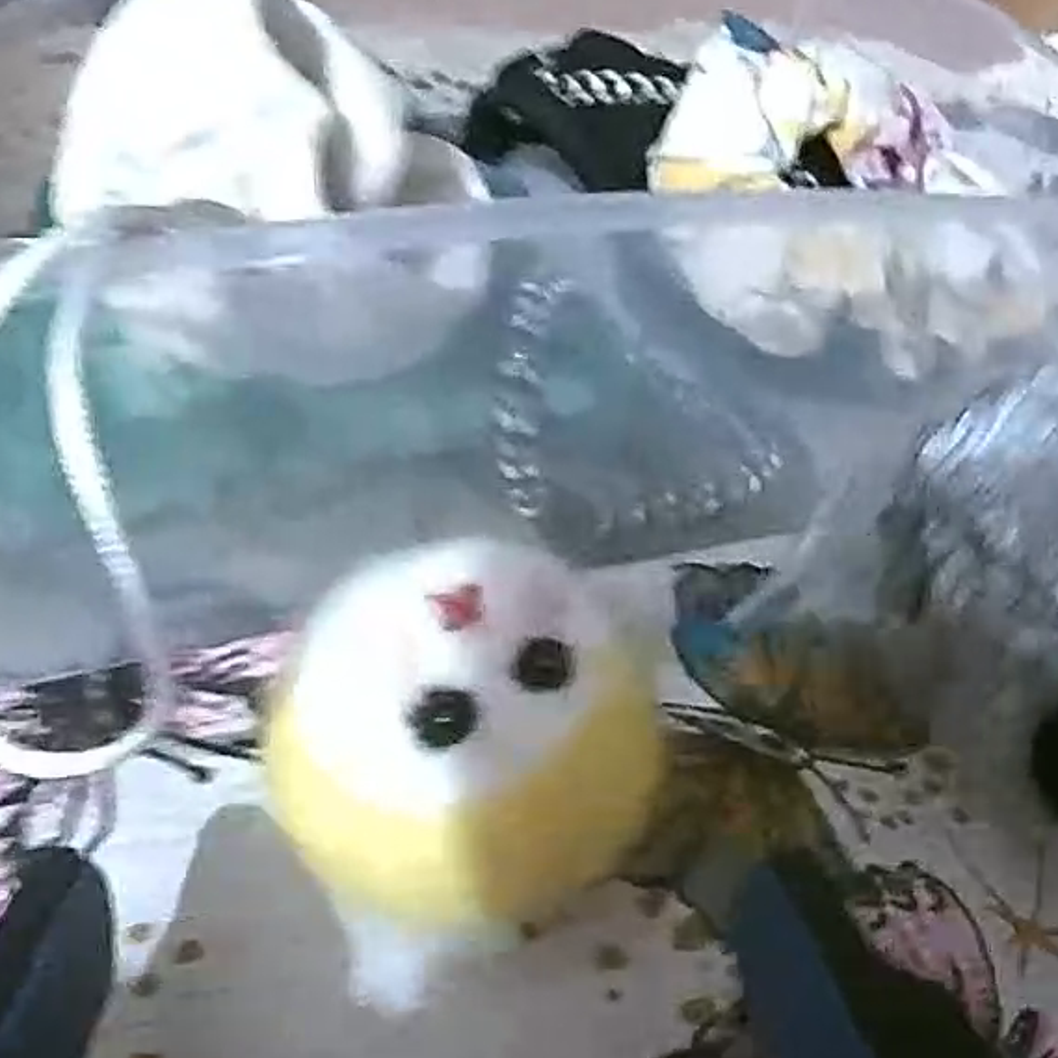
Q: Could a parallel gripper set to 80 mm close around the round yellow-and-white plush toy? Reply YES or NO.
A: YES.
Q: Tell me the distance from the viewpoint to the round yellow-and-white plush toy. (Unit: mm) Just the number.
A: 127
